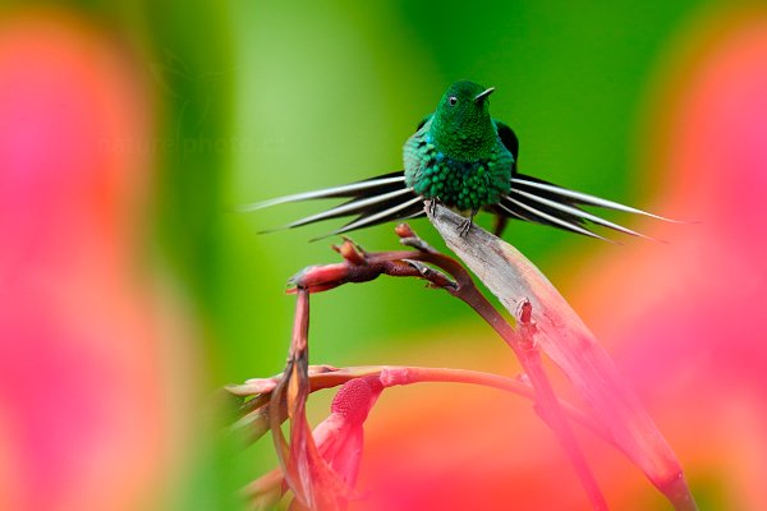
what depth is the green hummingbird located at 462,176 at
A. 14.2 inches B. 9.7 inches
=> A
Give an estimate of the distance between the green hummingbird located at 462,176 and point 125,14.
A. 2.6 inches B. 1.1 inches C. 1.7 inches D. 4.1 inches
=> D
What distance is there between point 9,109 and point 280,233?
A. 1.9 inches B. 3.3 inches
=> B
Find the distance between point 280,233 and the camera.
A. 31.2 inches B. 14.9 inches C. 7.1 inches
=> B
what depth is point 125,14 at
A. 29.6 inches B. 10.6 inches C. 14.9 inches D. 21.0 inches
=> C
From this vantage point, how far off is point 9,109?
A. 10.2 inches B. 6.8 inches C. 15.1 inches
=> C
